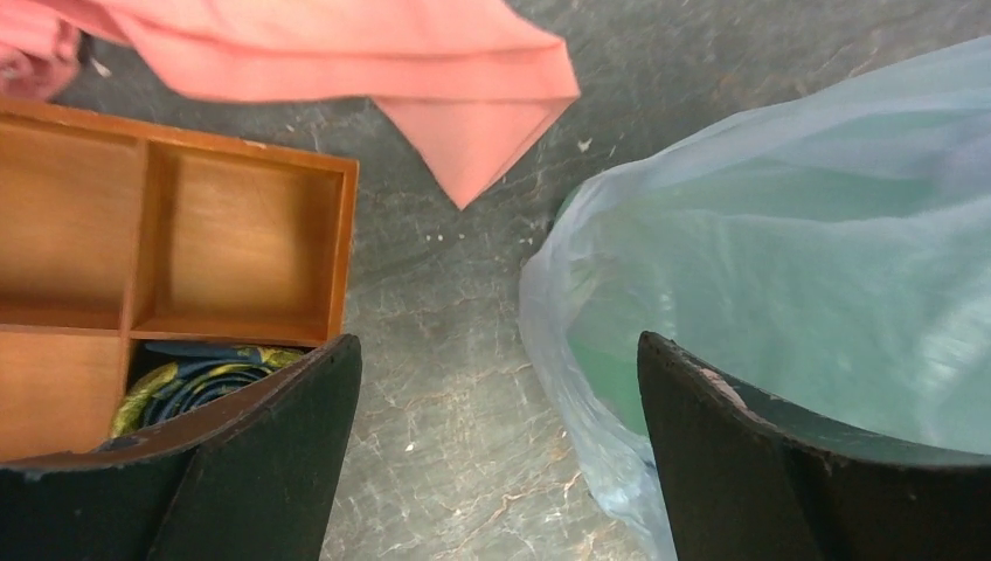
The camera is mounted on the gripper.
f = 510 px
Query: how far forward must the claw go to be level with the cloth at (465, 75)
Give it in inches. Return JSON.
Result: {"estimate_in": 8.0}
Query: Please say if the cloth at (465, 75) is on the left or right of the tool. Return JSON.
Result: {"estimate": "left"}
